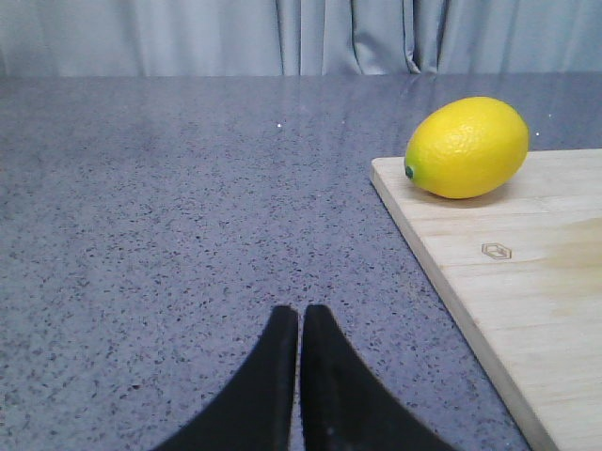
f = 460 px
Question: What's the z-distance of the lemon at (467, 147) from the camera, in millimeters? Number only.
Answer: 293

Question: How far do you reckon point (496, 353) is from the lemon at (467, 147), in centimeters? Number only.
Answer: 13.5

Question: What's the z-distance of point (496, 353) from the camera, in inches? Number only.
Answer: 8.2

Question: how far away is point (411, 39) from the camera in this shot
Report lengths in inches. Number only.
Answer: 26.2

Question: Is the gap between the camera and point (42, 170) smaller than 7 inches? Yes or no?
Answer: no

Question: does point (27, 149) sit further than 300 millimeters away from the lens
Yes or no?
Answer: yes

